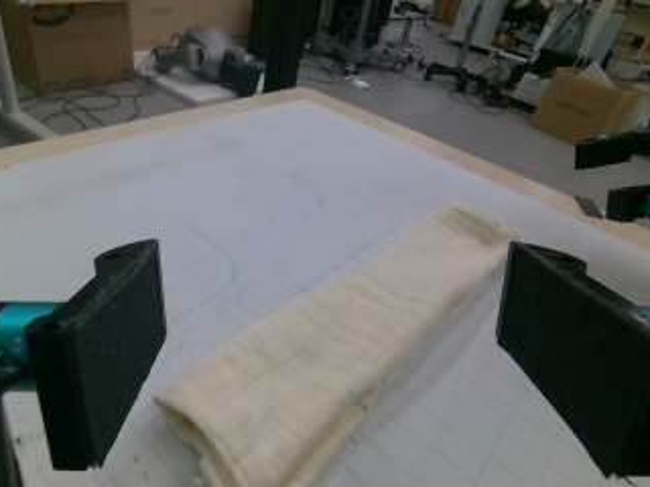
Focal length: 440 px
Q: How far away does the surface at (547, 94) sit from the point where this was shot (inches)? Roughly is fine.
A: 110 in
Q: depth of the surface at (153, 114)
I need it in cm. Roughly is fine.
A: 203 cm
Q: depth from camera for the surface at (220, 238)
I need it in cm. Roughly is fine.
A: 33 cm
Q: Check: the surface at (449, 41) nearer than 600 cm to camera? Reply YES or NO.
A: YES
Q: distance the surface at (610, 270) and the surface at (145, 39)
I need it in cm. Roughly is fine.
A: 290 cm
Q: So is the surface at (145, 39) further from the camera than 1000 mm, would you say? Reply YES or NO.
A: YES
